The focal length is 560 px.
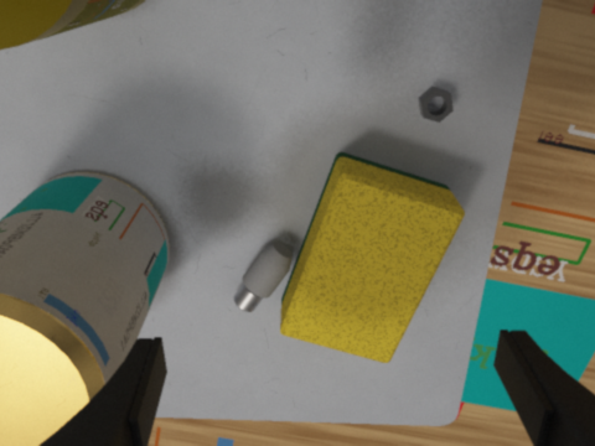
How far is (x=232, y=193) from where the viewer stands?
26.4 centimetres

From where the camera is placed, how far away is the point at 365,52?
0.237 meters

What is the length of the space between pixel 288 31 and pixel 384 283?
0.116 m

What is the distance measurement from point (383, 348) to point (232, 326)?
8.2 centimetres

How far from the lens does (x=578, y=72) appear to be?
0.242m

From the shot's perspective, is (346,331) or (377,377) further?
(377,377)

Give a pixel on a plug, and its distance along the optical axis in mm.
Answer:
(263, 276), 265 mm

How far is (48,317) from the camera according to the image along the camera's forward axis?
166 millimetres

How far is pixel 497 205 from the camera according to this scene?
10.51 inches

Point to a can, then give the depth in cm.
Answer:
[27,316], 16.4 cm

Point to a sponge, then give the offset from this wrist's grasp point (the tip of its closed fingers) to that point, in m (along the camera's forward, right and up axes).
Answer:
[367, 258], offset (0.098, 0.022, 0.018)

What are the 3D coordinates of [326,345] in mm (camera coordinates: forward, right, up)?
(264, 14, -58)

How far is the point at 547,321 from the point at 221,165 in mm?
188

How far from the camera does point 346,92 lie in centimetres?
24.4

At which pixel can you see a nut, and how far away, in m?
(439, 113), 0.243 m

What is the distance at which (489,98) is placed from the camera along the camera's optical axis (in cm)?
24.5

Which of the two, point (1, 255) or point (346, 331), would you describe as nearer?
point (1, 255)

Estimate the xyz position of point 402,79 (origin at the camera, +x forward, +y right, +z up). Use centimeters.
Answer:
(24.2, 4.5, 6.2)

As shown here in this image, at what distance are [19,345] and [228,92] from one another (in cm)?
13.3

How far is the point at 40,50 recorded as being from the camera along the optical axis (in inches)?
9.27
